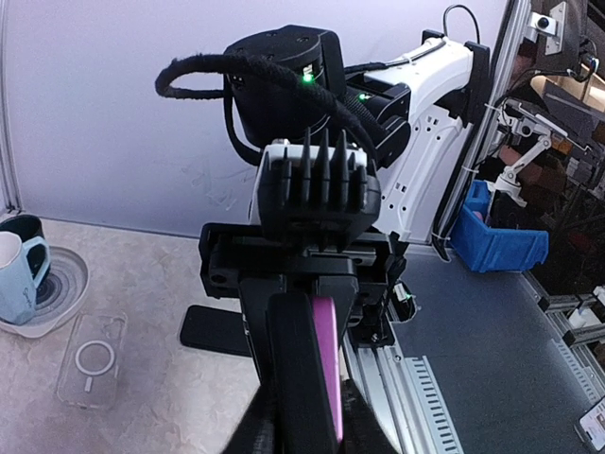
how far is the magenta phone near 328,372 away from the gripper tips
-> 0.016 m.
